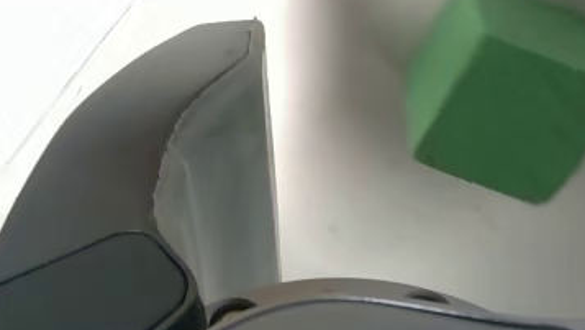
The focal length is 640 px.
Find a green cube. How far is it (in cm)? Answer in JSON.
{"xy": [518, 86], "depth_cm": 15.1}
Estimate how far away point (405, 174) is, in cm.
21.9
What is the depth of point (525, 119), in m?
0.155
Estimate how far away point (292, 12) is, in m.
0.193
